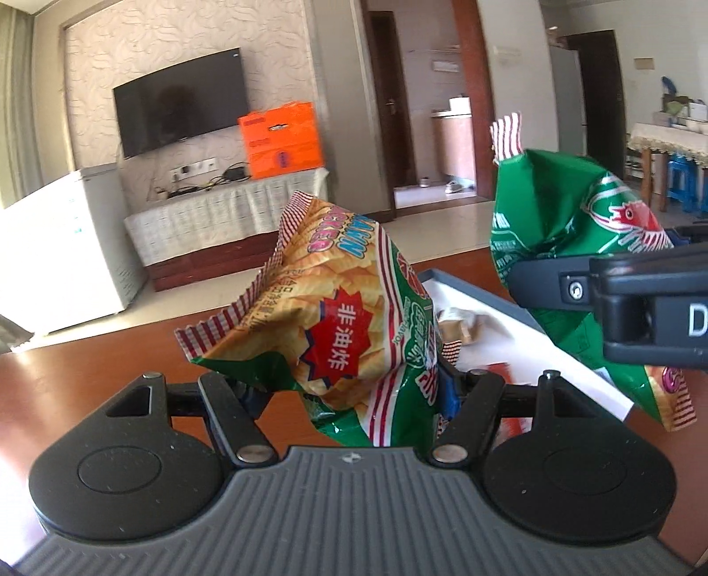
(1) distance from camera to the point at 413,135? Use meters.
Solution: Estimated at 3.37 m.
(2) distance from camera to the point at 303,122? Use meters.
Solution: Estimated at 1.58 m.
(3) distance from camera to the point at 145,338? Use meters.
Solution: Estimated at 0.43 m.
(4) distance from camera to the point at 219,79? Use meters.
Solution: Estimated at 1.69 m.
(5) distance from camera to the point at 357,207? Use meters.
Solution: Estimated at 2.26 m.
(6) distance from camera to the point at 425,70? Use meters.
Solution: Estimated at 3.11 m.
